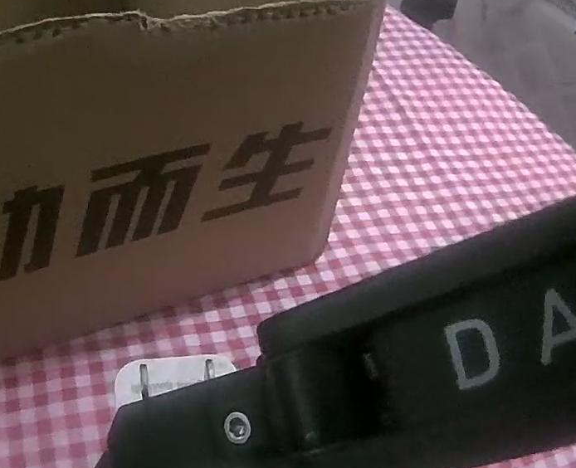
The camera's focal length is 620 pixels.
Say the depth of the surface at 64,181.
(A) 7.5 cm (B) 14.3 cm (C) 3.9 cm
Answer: B
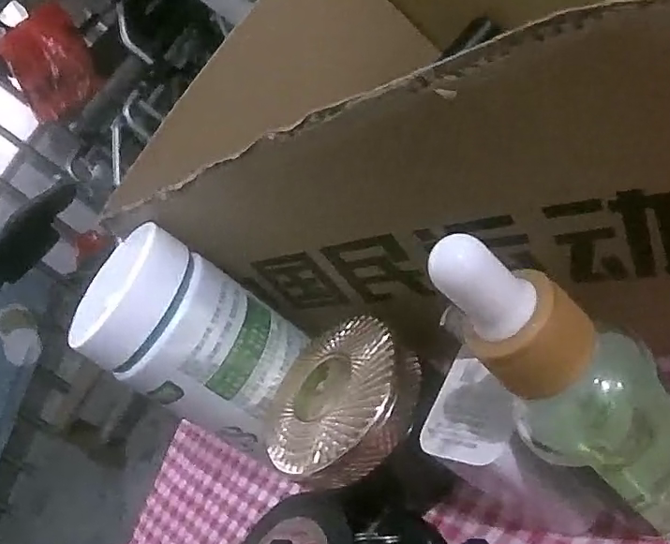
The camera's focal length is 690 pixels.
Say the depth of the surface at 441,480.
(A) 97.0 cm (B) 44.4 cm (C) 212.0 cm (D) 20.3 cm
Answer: D
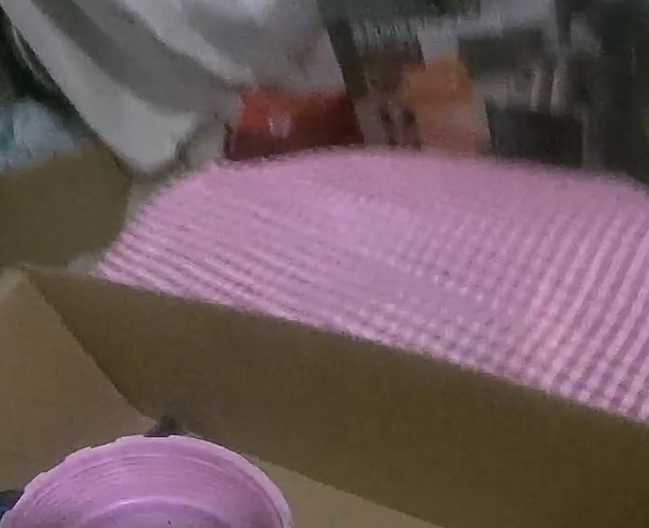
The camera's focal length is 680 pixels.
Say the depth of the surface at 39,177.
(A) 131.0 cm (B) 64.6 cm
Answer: A
